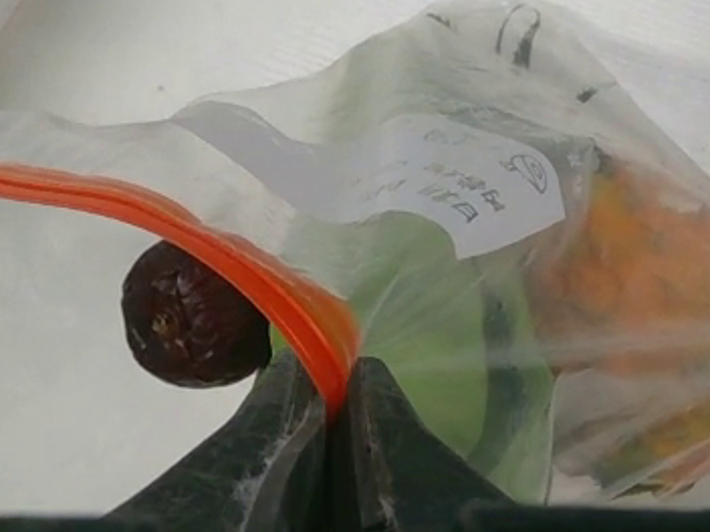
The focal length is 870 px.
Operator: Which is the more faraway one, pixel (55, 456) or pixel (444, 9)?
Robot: pixel (55, 456)
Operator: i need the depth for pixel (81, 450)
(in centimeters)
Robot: 43.9
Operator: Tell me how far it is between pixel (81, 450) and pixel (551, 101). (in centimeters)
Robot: 28.4
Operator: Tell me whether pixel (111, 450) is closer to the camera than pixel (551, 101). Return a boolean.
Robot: False
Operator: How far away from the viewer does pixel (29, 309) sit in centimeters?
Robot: 45.1
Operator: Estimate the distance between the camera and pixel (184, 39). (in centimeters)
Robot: 42.2
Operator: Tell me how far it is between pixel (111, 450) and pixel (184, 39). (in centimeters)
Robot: 20.6
